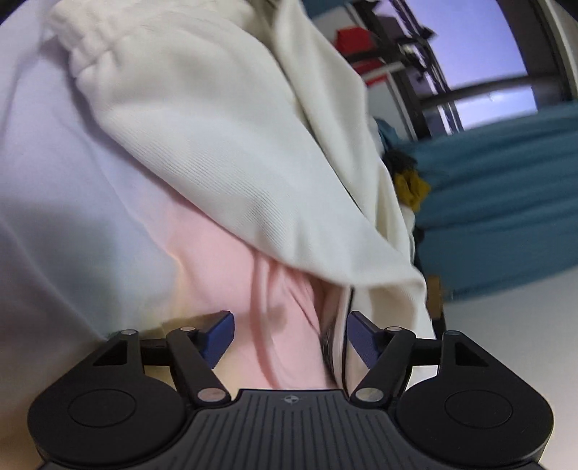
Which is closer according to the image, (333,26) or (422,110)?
(333,26)

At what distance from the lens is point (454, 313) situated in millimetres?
1936

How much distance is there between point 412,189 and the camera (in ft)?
4.191

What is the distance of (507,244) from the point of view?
5.139 ft

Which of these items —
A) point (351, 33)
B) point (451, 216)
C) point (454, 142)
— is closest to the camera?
point (351, 33)

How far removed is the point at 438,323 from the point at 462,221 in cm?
73.2

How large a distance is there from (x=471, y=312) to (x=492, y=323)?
233 mm

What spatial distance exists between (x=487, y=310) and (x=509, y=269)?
1.232 feet

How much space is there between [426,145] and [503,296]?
1.468 m

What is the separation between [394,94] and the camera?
1.326 metres

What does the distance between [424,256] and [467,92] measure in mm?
1235

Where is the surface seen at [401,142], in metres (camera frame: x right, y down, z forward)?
(0.632, -0.632, 1.383)

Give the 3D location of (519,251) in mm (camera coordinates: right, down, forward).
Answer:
(1763, -12, 1553)

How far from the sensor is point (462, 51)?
44.42 inches

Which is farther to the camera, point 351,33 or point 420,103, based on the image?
point 420,103

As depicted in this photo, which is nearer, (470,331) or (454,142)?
(454,142)

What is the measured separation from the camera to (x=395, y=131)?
4.433 ft

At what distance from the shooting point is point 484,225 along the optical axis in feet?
5.060

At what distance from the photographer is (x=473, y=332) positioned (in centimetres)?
168.4

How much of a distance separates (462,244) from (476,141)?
772 mm

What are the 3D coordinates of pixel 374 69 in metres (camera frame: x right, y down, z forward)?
(0.403, -0.888, 1.055)

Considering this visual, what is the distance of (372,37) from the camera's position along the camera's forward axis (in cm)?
102.1

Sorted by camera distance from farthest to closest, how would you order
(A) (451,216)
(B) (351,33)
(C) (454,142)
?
(A) (451,216), (C) (454,142), (B) (351,33)
